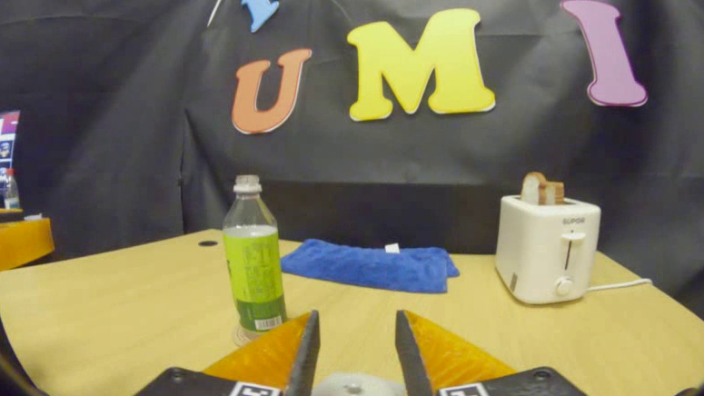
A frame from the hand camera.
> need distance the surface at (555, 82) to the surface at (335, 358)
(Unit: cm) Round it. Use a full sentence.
Between the surface at (555, 82) and the surface at (335, 358), the distance is 68cm.
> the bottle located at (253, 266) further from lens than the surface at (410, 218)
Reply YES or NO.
NO.
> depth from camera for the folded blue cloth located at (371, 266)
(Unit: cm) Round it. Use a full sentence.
From where the picture was taken, the folded blue cloth located at (371, 266) is about 55cm away.
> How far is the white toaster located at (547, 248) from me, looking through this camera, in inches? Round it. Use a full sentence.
From the viewpoint of this photo, the white toaster located at (547, 248) is 13in away.
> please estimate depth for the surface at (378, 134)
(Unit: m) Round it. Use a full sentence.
The surface at (378, 134) has a depth from the camera of 0.69m.
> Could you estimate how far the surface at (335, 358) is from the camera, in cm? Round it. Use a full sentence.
The surface at (335, 358) appears at a camera distance of 27cm.
